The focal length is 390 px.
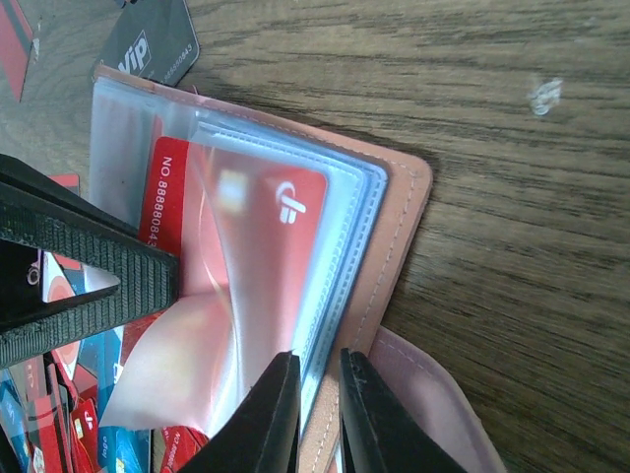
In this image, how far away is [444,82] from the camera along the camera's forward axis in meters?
0.083

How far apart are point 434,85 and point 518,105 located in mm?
18

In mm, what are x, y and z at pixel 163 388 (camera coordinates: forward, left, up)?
(124, 48, -49)

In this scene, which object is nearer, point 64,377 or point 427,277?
point 427,277

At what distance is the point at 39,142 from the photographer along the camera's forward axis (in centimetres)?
25.0

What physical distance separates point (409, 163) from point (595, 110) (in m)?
0.035

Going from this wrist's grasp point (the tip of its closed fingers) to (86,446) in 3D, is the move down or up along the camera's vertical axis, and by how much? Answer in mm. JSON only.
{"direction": "down", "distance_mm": 86}

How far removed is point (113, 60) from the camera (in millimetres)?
179

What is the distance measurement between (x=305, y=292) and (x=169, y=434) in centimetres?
10.8

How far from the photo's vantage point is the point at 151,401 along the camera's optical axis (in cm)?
12.6

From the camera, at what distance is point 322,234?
9.5cm

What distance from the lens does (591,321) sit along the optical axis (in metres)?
0.068

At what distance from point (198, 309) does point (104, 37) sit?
0.151 m

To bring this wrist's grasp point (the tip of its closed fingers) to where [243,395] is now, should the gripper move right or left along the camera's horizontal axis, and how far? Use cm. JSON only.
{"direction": "left", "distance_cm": 2.2}

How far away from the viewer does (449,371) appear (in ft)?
0.278

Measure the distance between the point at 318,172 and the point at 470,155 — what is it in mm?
35

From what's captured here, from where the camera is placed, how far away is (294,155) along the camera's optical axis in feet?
0.321

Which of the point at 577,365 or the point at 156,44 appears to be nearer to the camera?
the point at 577,365

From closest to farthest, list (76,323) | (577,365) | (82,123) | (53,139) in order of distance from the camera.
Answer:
(577,365)
(76,323)
(82,123)
(53,139)

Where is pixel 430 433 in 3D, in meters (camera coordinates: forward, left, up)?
(0.084, -0.026, -0.043)

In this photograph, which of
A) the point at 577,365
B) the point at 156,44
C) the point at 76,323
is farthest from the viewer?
the point at 156,44

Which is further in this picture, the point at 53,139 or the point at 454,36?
the point at 53,139

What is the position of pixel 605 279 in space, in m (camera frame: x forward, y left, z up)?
(0.066, -0.051, -0.008)

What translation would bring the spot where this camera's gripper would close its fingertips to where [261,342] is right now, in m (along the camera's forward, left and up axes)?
(0.011, 0.016, 0.005)

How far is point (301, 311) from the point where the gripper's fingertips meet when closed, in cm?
1.6

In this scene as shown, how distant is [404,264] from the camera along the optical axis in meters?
0.091

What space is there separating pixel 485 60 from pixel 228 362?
0.102 meters
